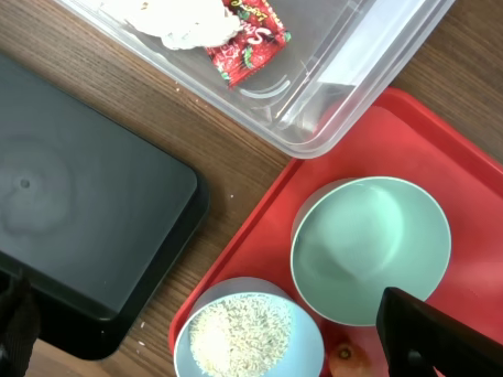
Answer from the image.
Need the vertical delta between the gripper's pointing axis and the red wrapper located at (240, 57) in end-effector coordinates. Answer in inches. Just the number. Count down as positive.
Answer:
-1.5
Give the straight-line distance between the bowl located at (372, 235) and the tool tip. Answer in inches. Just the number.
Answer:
10.2
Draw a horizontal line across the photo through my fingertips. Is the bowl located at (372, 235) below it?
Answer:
nope
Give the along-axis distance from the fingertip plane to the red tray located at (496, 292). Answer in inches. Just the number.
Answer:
7.0
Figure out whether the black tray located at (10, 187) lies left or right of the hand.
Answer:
left
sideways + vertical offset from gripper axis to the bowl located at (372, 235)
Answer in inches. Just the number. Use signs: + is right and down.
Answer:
[5.6, 4.2]
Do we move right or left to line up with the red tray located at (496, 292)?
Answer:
right
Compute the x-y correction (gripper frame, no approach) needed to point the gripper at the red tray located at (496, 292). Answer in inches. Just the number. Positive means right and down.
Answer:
[10.5, 6.5]
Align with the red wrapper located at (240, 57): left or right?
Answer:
right
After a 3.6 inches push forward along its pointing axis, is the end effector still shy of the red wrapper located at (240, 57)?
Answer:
yep
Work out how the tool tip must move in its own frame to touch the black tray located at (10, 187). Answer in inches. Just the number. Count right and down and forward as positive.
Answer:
[-6.5, 2.5, 7.6]
